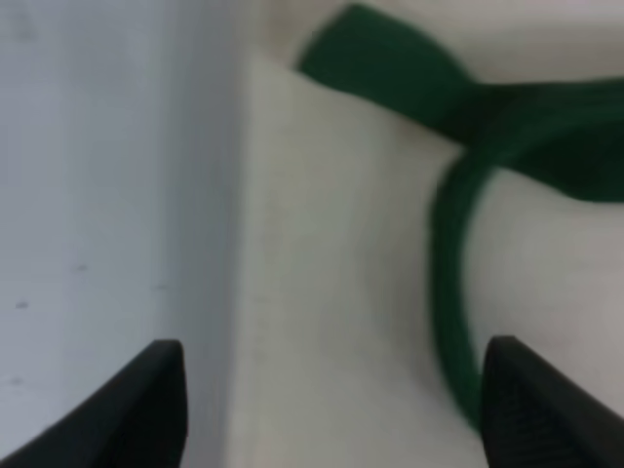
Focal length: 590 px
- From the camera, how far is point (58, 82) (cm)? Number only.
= 26.2
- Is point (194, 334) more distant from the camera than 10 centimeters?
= yes
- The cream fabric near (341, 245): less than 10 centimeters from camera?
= no
